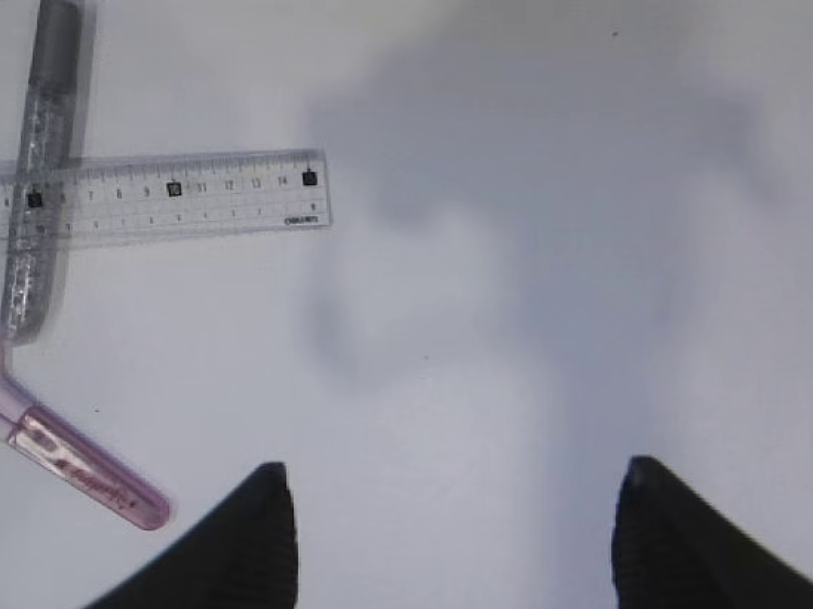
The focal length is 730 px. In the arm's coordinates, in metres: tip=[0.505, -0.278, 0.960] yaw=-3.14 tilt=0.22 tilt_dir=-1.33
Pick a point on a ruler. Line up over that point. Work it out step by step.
Ruler: at (107, 203)
Going straight down, the gripper lands at: (466, 302)
Error right in the picture ≈ -0.138 m
Error up in the picture ≈ 0.037 m
Picture right, in the arm's axes = (cos(yaw), sin(yaw)) = (cos(-3.14), sin(-3.14)) = (-1.000, -0.002)
Picture up, in the arm's axes = (-sin(yaw), cos(yaw)) = (0.002, -1.000)
Move = error right * picture right + error up * picture up = -0.138 * (-1.000, -0.002) + 0.037 * (0.002, -1.000) = (0.138, -0.037) m
Goal = tip + move = (0.505, -0.278) + (0.138, -0.037) = (0.643, -0.315) m
Length of the move = sqrt(0.138^2 + (-0.037)^2) = 0.143 m
Already lined up (within 0.02 m)? 0.143 >= 0.02, so no
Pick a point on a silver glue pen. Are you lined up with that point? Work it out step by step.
Silver glue pen: at (51, 89)
Going straight down, the gripper lands at: (466, 302)
Error right in the picture ≈ -0.153 m
Error up in the picture ≈ 0.079 m
Picture right, in the arm's axes = (cos(yaw), sin(yaw)) = (cos(-3.14), sin(-3.14)) = (-1.000, -0.002)
Picture up, in the arm's axes = (-sin(yaw), cos(yaw)) = (0.002, -1.000)
Move = error right * picture right + error up * picture up = -0.153 * (-1.000, -0.002) + 0.079 * (0.002, -1.000) = (0.153, -0.079) m
Goal = tip + move = (0.505, -0.278) + (0.153, -0.079) = (0.658, -0.357) m
Length of the move = sqrt(0.153^2 + (-0.079)^2) = 0.172 m
Lined up (within 0.02 m)? 0.172 >= 0.02, so no
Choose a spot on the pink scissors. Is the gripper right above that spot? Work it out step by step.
Pink scissors: at (15, 418)
Going straight down, the gripper lands at: (466, 302)
Error right in the picture ≈ -0.180 m
Error up in the picture ≈ -0.048 m
Picture right, in the arm's axes = (cos(yaw), sin(yaw)) = (cos(-3.14), sin(-3.14)) = (-1.000, -0.002)
Picture up, in the arm's axes = (-sin(yaw), cos(yaw)) = (0.002, -1.000)
Move = error right * picture right + error up * picture up = -0.180 * (-1.000, -0.002) + (-0.048) * (0.002, -1.000) = (0.180, 0.048) m
Goal = tip + move = (0.505, -0.278) + (0.180, 0.048) = (0.685, -0.230) m
Length of the move = sqrt(0.180^2 + 0.048^2) = 0.186 m
Lined up (within 0.02 m)? 0.186 >= 0.02, so no
